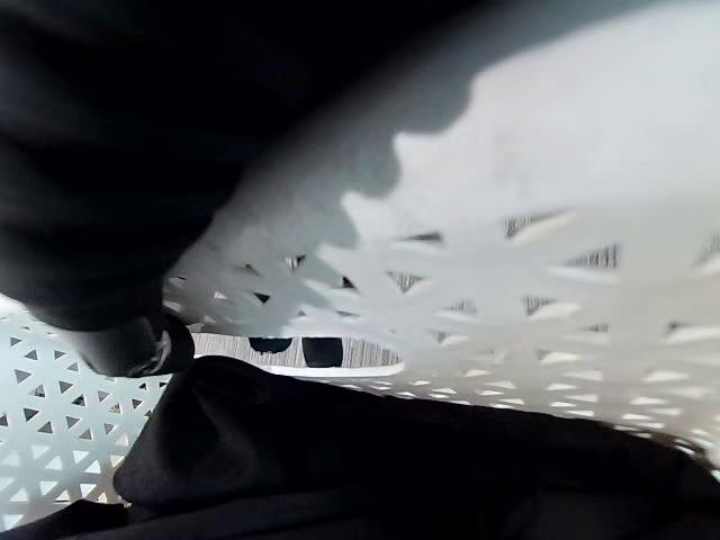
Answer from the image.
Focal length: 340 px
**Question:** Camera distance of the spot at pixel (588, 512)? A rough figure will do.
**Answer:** Looks like 12 cm.

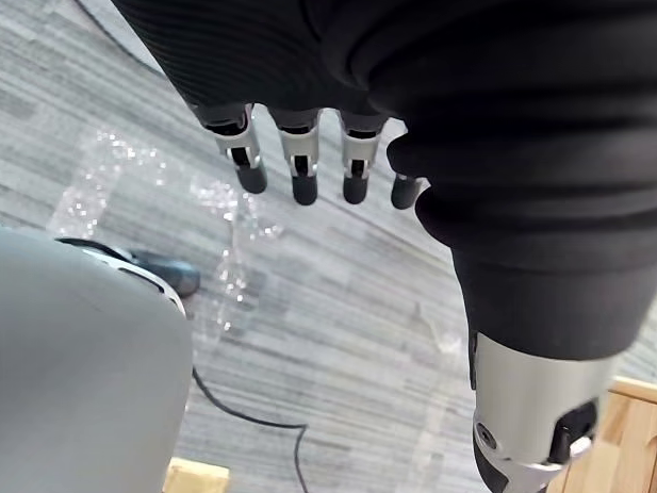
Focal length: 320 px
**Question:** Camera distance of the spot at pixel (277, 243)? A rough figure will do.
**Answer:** Looks like 62 cm.

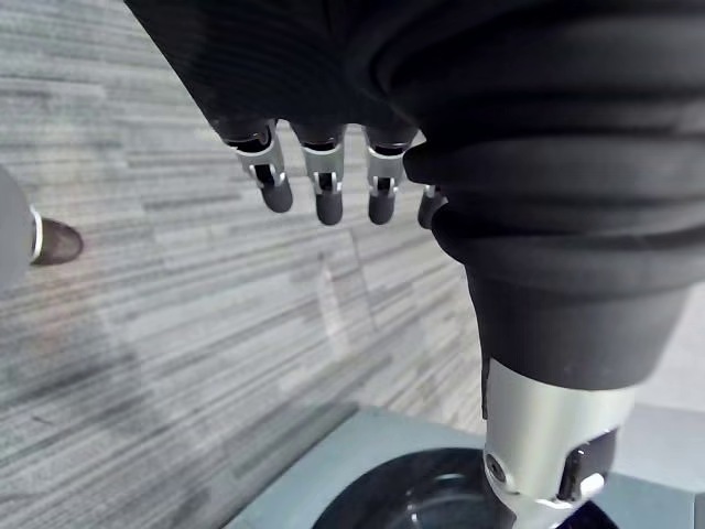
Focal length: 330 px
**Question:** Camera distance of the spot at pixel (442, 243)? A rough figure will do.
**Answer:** Looks like 6 cm.

